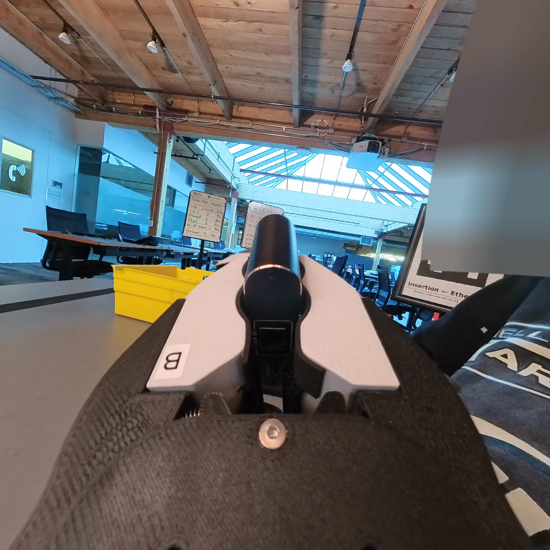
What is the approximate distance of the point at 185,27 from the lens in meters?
2.561

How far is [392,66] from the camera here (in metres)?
2.876

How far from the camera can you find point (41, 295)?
1.740 feet

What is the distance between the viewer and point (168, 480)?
0.141 feet

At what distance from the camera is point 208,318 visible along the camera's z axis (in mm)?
84

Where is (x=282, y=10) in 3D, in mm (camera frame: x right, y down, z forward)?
(75, -2825, 2464)

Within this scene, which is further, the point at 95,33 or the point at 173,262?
the point at 173,262

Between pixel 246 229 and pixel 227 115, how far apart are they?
360.0cm

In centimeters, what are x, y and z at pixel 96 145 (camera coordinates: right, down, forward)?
(-355.7, -258.7, 459.6)

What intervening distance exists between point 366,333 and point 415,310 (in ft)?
11.580

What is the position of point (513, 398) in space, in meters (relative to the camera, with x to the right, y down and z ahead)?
(0.162, 0.084, 0.157)

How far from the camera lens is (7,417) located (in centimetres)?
19.9

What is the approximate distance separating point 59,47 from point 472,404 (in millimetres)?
5946

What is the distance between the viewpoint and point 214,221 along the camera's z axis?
5.276 feet

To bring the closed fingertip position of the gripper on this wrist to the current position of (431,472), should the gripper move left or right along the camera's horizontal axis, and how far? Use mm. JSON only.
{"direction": "right", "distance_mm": 30}

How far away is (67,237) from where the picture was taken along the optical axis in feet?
6.622

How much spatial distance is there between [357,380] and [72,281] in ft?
2.966

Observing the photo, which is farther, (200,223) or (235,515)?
(200,223)

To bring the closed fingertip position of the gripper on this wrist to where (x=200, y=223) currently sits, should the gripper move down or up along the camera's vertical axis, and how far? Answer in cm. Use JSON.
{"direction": "up", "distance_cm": 34.6}

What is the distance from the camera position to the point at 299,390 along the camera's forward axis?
0.327 ft

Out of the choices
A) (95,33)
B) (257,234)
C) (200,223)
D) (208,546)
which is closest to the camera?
(208,546)

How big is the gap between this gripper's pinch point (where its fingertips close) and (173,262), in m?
4.658

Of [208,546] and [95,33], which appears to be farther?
[95,33]

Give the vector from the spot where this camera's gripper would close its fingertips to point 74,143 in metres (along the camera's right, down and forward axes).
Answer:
(-4.008, -2.628, 4.480)

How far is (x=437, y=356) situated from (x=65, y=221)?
344.4cm

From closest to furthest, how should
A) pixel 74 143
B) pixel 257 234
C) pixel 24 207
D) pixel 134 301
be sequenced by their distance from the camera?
pixel 257 234
pixel 134 301
pixel 24 207
pixel 74 143

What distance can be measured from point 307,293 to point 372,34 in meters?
3.756
